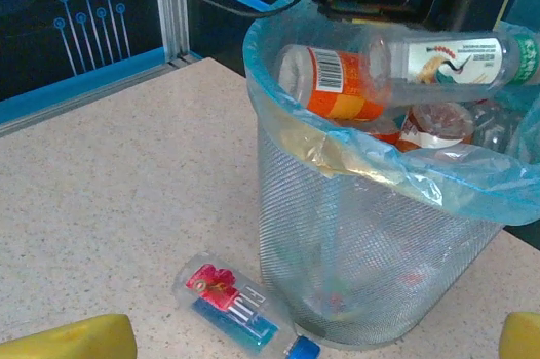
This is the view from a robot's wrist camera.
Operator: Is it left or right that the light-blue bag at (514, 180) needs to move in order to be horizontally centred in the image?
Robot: left
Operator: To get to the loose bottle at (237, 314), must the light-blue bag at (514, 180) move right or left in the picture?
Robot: left
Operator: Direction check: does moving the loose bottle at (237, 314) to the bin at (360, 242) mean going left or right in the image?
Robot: right
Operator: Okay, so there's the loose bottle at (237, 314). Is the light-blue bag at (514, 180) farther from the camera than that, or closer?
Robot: closer
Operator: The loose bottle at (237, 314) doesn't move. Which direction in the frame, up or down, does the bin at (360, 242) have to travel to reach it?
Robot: down
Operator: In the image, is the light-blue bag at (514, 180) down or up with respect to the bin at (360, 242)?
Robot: up
